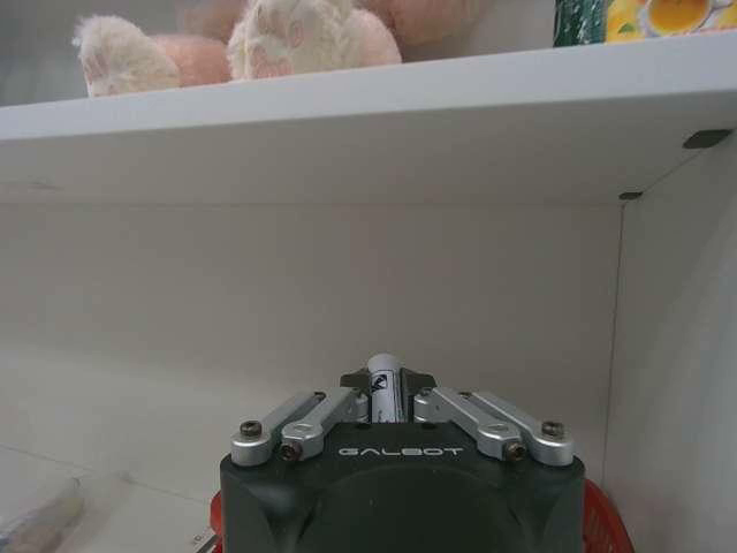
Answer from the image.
Question: which is deeper the spot at (115,422) or the spot at (686,54)
Answer: the spot at (115,422)

Question: Give me the depth of the spot at (542,376). I need it in cm.
Answer: roughly 36.0 cm

Question: the depth at the spot at (328,227) (cm)?
Answer: roughly 40.9 cm

Question: How far does the camera sit from the spot at (55,91) (cm)?
Answer: roughly 49.9 cm

Question: Is it the case that the spot at (61,444) is closer to the camera than the spot at (334,240)? Answer yes or no.
Answer: no

Question: How much is the distance from the spot at (686,54) to the spot at (334,240) (cm)?
Answer: roughly 30.7 cm

